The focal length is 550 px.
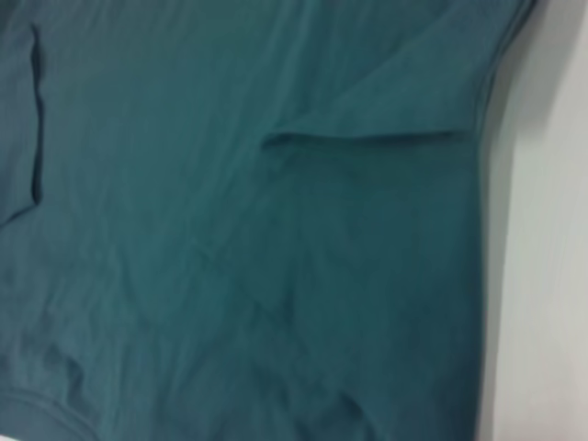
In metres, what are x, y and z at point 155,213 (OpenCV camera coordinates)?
(-0.088, -0.006, 0.342)

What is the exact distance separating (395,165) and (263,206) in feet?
0.25

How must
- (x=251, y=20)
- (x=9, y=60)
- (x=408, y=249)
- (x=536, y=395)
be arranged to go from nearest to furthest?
1. (x=536, y=395)
2. (x=408, y=249)
3. (x=251, y=20)
4. (x=9, y=60)

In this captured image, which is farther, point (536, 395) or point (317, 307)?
point (317, 307)

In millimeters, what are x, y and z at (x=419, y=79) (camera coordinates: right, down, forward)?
(54, -65, 253)

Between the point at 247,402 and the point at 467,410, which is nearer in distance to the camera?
the point at 467,410

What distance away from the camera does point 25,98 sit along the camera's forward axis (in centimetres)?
46.5

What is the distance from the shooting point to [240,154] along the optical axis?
0.32 metres

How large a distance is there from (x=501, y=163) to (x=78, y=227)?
0.28 m

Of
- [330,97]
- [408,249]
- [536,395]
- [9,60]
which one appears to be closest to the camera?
[536,395]

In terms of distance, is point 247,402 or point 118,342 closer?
point 247,402

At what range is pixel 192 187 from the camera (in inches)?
13.04

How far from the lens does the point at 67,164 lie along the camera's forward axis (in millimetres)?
409

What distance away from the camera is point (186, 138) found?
0.35 metres

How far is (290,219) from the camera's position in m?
0.28

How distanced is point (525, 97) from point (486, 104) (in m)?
0.02

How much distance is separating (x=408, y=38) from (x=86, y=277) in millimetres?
241

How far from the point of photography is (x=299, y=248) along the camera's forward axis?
0.27 m

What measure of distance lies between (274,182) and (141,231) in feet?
0.33

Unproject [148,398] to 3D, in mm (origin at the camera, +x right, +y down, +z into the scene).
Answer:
(-80, 93, 298)

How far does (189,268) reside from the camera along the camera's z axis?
1.021 ft

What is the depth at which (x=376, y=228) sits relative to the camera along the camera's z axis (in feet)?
0.83

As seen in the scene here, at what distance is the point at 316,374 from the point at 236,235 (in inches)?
3.50
